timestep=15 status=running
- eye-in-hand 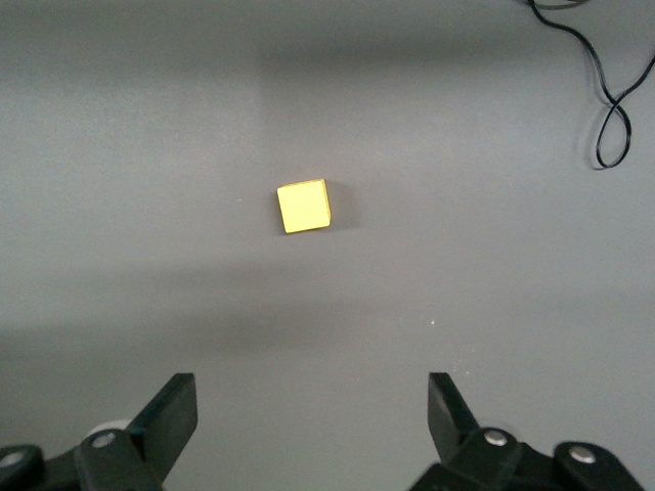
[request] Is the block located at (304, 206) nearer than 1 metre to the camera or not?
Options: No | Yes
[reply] Yes
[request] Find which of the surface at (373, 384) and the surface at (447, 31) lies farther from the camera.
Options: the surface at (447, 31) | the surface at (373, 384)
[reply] the surface at (373, 384)
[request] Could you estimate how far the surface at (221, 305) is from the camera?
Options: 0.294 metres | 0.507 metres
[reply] 0.507 metres
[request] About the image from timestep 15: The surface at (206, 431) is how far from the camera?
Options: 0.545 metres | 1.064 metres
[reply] 0.545 metres
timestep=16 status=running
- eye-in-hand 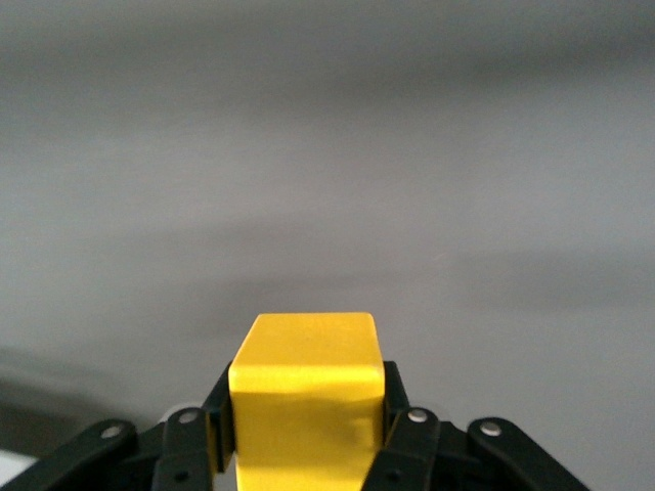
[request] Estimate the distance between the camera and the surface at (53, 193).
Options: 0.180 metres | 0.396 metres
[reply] 0.396 metres
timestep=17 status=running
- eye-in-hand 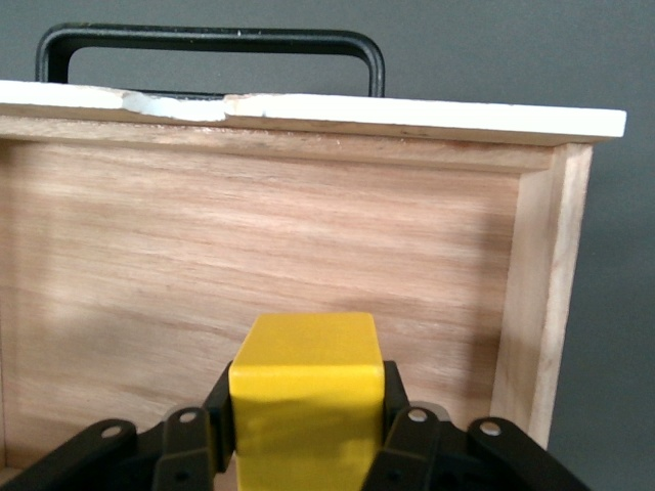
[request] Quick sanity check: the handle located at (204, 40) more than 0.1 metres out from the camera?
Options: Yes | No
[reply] Yes
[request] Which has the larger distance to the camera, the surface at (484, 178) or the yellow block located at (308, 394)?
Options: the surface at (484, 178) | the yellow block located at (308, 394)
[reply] the surface at (484, 178)
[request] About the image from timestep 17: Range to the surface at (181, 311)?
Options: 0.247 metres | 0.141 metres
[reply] 0.247 metres
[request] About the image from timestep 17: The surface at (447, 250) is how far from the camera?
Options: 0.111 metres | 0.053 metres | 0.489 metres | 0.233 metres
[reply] 0.233 metres
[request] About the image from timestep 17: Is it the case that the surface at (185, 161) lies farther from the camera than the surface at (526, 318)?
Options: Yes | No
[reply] Yes
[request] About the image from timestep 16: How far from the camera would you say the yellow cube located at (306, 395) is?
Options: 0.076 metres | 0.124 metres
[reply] 0.124 metres
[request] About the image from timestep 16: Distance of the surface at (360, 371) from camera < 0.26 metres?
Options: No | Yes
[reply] Yes
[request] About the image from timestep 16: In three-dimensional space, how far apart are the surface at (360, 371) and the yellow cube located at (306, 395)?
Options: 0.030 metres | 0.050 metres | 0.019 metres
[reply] 0.019 metres
